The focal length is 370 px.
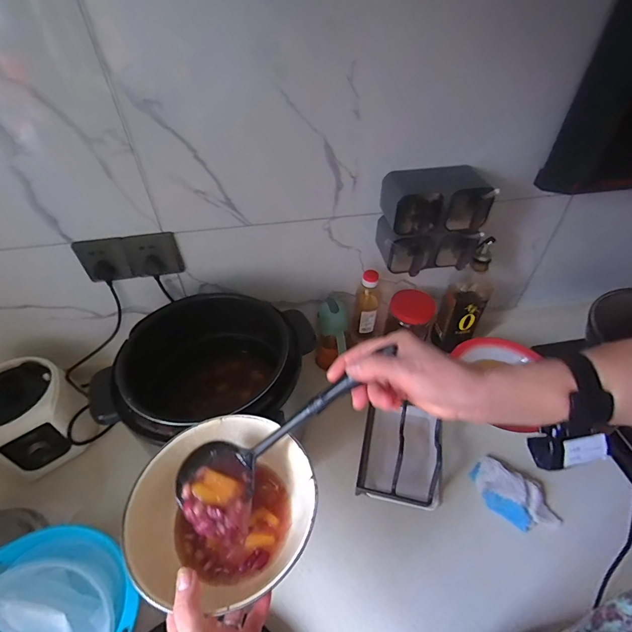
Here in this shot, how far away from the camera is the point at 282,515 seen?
447 millimetres

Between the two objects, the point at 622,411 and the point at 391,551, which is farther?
the point at 391,551

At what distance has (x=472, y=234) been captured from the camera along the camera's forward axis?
0.676 m

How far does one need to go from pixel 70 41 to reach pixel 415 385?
58.4 cm

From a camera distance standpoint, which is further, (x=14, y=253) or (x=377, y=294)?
(x=377, y=294)

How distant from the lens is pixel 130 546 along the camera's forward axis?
1.201 feet

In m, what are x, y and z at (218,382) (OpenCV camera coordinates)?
(-0.195, 0.133, 0.734)

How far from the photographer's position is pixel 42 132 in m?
0.520

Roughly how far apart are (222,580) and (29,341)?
69.3cm

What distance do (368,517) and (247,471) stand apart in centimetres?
33.9

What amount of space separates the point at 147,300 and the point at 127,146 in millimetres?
310

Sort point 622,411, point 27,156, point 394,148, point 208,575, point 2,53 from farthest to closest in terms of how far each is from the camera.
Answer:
point 394,148 > point 27,156 > point 2,53 > point 208,575 > point 622,411

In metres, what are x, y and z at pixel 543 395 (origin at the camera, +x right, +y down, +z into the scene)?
(0.199, 0.069, 0.321)

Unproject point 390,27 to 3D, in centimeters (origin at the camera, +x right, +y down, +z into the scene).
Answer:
(12.3, -47.6, 60.5)

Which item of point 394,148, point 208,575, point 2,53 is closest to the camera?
point 208,575

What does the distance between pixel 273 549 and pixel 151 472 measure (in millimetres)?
167

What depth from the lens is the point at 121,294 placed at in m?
0.738

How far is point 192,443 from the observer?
45.9 centimetres

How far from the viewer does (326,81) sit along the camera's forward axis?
541 millimetres

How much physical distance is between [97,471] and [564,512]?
2.886 ft

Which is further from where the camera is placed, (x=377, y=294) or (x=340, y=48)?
(x=377, y=294)

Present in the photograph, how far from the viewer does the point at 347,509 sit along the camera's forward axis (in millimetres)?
658

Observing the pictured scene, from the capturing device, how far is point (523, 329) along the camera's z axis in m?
0.946
